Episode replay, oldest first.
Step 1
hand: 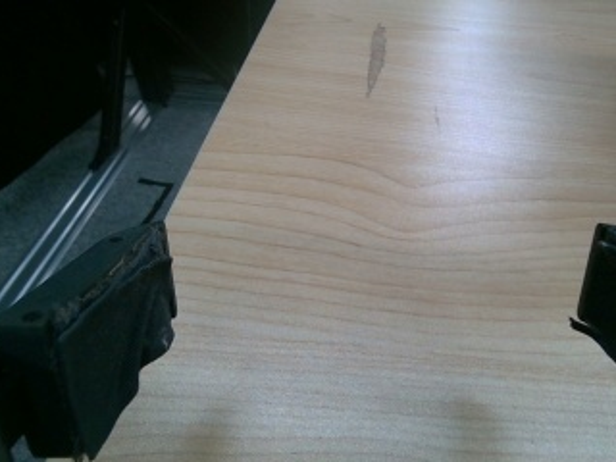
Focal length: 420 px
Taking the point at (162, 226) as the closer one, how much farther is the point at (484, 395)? The gap is 2.4 centimetres.
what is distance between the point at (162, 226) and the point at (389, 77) Somewhere around 17.9 centimetres.
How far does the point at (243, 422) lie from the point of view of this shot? About 10.8 centimetres from the camera.
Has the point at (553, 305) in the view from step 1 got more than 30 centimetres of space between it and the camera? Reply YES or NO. NO.
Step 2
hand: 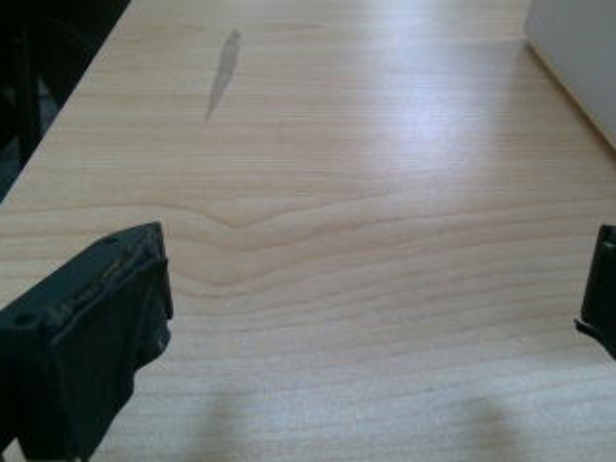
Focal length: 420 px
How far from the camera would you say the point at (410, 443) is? About 10.4 centimetres from the camera.
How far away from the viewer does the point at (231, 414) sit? Depth: 11.1 centimetres.
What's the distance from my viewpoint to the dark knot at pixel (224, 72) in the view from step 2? 22.4 centimetres.
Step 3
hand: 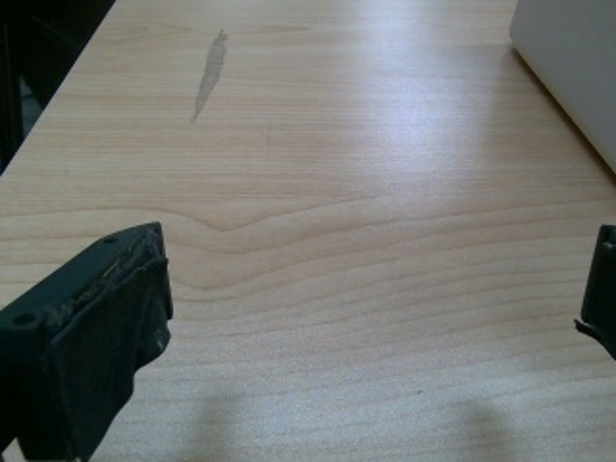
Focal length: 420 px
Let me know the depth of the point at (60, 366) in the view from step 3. Looks like 5.9 centimetres.
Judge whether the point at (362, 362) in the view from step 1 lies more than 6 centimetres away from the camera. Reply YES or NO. YES.
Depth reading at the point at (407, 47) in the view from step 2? I'd estimate 24.0 centimetres.
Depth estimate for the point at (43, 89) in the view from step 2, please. The depth is 130.7 centimetres.
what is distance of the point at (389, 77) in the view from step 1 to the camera About 22.8 centimetres from the camera.
